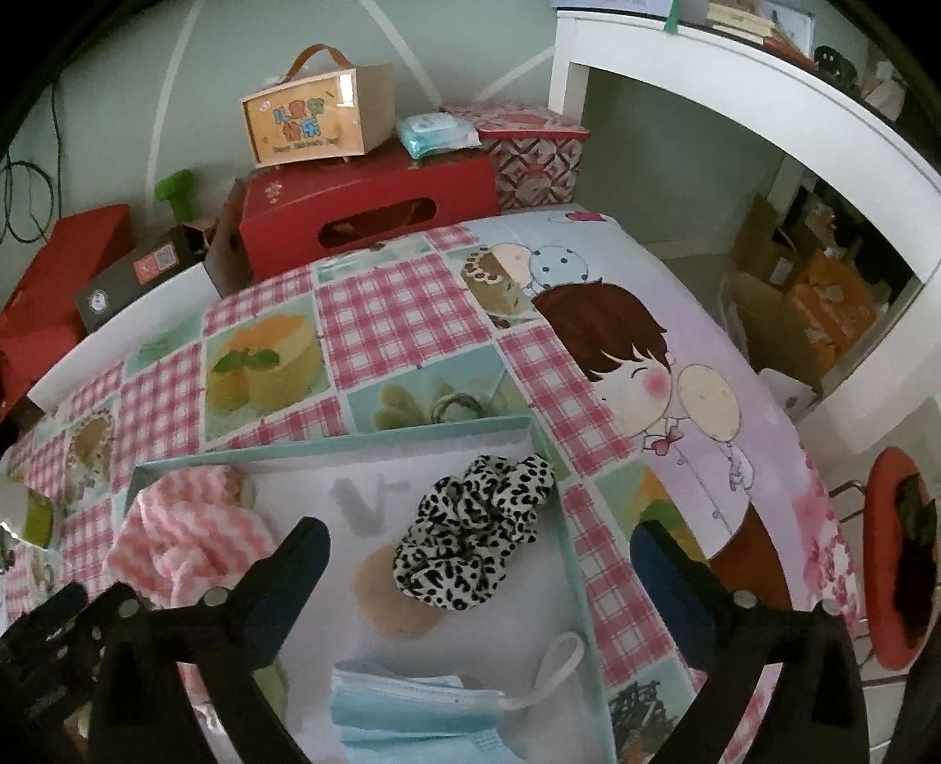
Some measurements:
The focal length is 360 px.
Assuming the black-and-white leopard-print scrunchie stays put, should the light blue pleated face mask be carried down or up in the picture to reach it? up
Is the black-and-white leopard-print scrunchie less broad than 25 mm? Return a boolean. false
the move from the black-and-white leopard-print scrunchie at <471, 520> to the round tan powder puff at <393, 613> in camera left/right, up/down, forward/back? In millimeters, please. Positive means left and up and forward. 42, -54, -5
